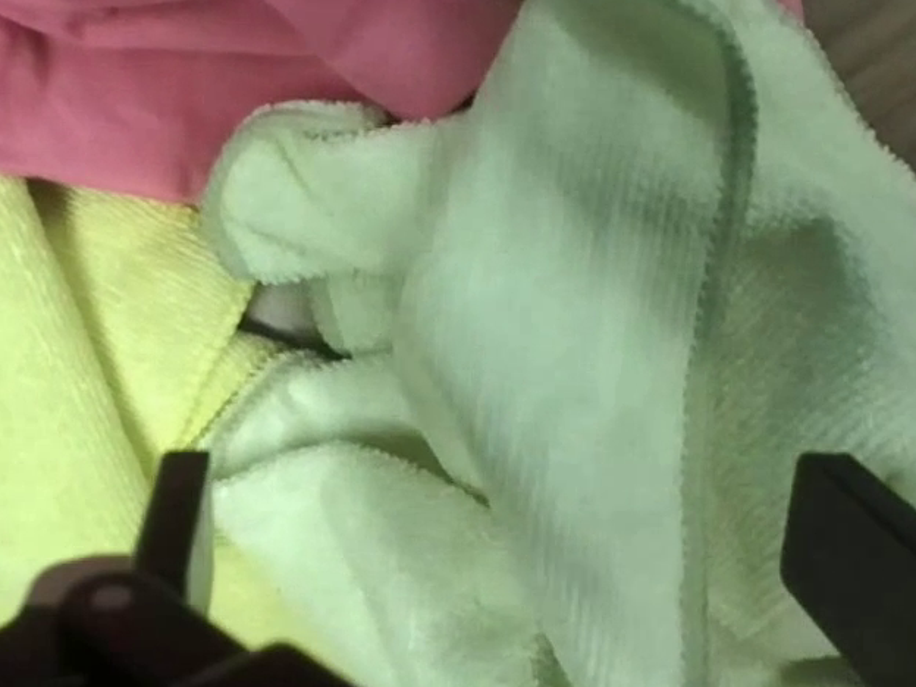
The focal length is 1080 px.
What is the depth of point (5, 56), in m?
0.234
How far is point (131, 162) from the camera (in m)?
0.249
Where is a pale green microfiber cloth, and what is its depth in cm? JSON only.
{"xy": [658, 292], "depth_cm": 20.3}
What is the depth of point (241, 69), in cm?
24.6
